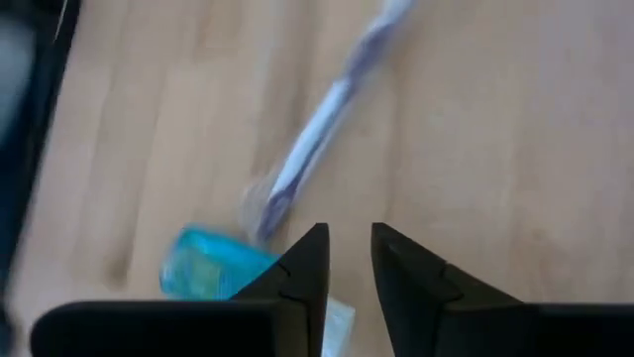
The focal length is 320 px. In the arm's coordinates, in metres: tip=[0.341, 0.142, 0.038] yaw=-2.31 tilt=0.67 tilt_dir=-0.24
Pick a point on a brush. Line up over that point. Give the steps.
Brush: at (317, 129)
Where the gripper would land: (370, 238)
Error right in the image ≈ -0.020 m
Error up in the image ≈ 0.049 m
Image right, in the arm's axes = (cos(yaw), sin(yaw)) = (cos(-2.31), sin(-2.31)) = (-0.674, -0.739)
Image up, in the arm's axes = (-sin(yaw), cos(yaw)) = (0.739, -0.674)
Move = error right · image right + error up · image up = -0.020 · (-0.674, -0.739) + 0.049 · (0.739, -0.674) = (0.050, -0.018) m
Target = tip + move = (0.341, 0.142) + (0.050, -0.018) = (0.391, 0.124) m
Length of the move = √(0.050² + (-0.018)²) = 0.053 m
Already lined up (within 0.02 m)? 0.053 ≥ 0.02, so no
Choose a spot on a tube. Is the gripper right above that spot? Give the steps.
Tube: at (202, 273)
Where the gripper would land: (370, 238)
Error right in the image ≈ -0.071 m
Error up in the image ≈ -0.015 m
Image right, in the arm's axes = (cos(yaw), sin(yaw)) = (cos(-2.31), sin(-2.31)) = (-0.674, -0.739)
Image up, in the arm's axes = (-sin(yaw), cos(yaw)) = (0.739, -0.674)
Move = error right · image right + error up · image up = -0.071 · (-0.674, -0.739) + (-0.015) · (0.739, -0.674) = (0.037, 0.063) m
Target = tip + move = (0.341, 0.142) + (0.037, 0.063) = (0.378, 0.205) m
Length of the move = √(0.037² + 0.063²) = 0.073 m
Lined up (within 0.02 m)? 0.073 ≥ 0.02, so no
